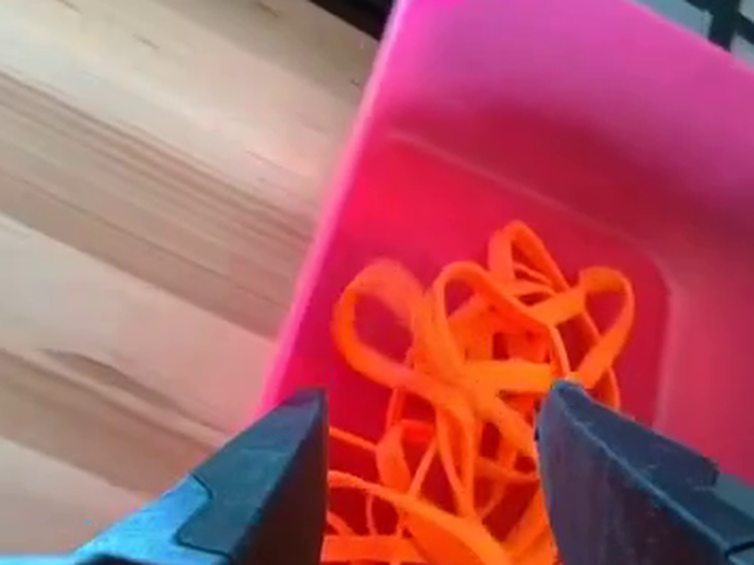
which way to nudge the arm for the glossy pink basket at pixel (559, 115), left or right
right
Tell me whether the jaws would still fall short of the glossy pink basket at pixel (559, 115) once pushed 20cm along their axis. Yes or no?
No
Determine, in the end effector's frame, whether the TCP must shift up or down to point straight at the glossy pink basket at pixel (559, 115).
Up
